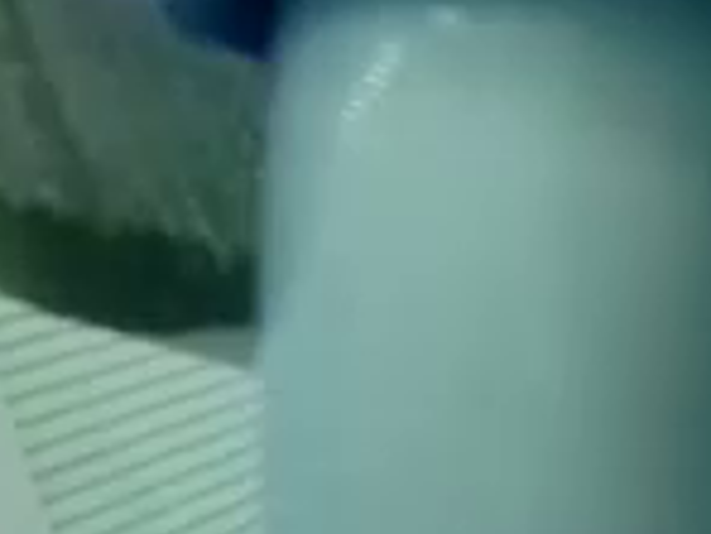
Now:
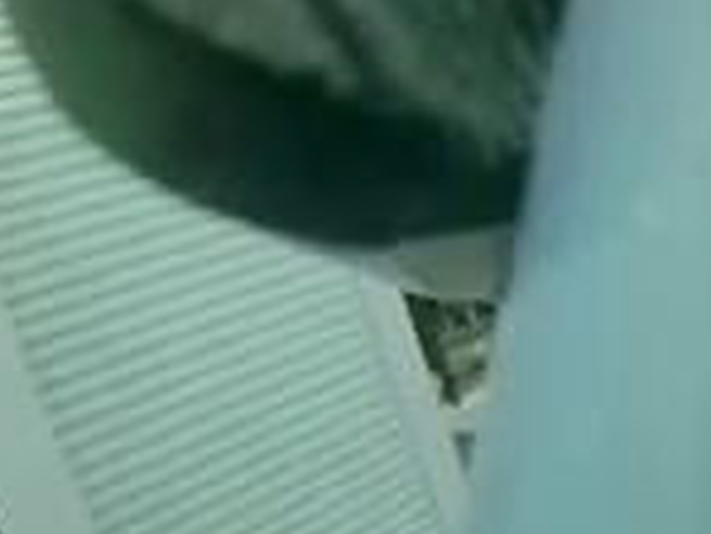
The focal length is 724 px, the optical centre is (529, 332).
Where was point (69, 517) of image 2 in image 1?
out of view
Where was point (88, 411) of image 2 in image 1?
out of view
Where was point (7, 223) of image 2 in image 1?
[13, 326]
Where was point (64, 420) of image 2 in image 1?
out of view
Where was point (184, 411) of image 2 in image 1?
out of view
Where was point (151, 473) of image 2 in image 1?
out of view
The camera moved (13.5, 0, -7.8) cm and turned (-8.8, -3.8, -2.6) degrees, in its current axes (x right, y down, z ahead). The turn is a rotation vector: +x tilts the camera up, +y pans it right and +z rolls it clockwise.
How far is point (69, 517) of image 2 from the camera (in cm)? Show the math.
Same point in image 1: out of view, so can't triangulate
Estimated depth ~ 71.0 cm
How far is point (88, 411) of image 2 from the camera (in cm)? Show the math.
Same point in image 1: out of view, so can't triangulate
Estimated depth ~ 73.9 cm
